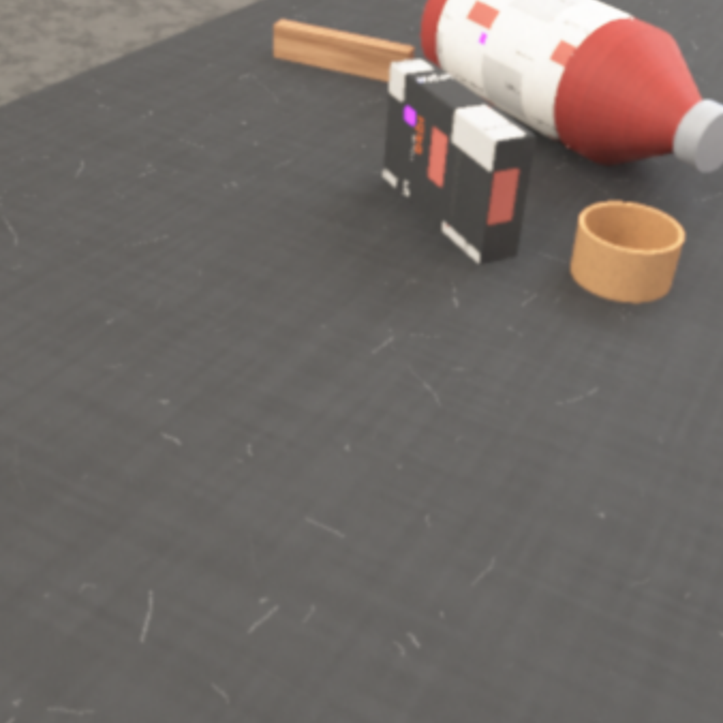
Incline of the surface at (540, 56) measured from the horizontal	66°
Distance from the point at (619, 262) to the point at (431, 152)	9.7cm
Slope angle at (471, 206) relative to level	90°
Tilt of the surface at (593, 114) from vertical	1°
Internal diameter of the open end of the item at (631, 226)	3.9cm
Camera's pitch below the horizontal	36°
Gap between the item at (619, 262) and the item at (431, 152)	2.3cm
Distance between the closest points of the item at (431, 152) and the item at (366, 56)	11.2cm
